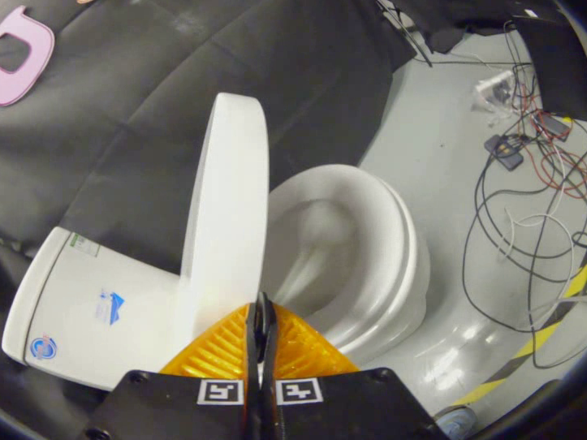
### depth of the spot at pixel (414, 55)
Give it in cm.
I'd say 94.6 centimetres.

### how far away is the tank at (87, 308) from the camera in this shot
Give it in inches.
That's 12.5 inches.

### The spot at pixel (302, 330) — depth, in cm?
It's 11.5 centimetres away.

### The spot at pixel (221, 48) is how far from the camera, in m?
It's about 0.516 metres away.

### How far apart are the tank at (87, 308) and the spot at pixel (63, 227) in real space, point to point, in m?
My estimate is 0.395 metres.

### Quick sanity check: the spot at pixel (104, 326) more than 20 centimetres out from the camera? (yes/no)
Yes

